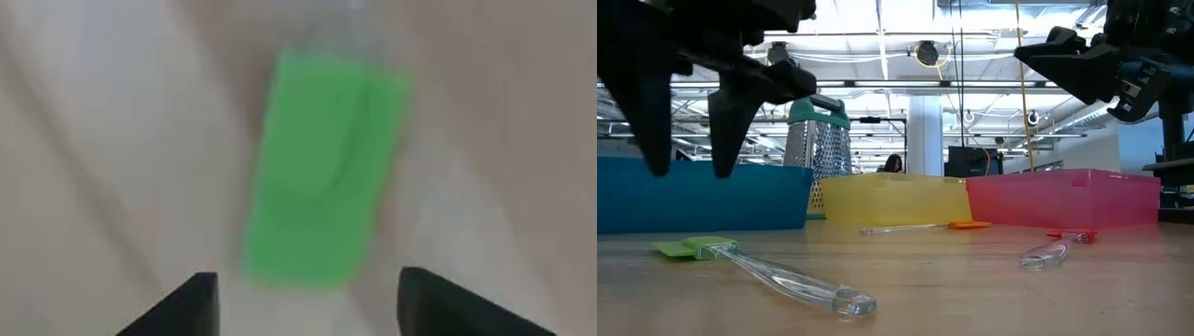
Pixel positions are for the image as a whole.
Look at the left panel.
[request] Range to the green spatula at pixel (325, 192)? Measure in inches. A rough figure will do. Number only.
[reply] 6
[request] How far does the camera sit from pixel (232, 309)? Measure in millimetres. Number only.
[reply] 154
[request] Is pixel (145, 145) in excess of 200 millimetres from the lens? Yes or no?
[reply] No.
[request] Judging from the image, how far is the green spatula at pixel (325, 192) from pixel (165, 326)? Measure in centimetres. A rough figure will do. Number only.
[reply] 7
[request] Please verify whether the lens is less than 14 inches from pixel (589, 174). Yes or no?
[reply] Yes.
